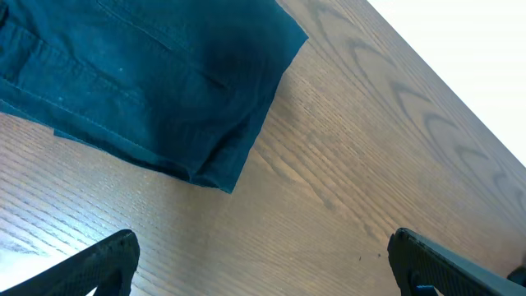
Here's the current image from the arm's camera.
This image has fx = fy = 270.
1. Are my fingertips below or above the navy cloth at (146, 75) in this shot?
Below
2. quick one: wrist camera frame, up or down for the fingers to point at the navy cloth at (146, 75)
Up
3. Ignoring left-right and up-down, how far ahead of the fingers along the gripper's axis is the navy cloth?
Roughly 0.184 m
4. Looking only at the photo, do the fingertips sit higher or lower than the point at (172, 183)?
Lower
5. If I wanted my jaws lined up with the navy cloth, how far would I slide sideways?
Left 0.112 m
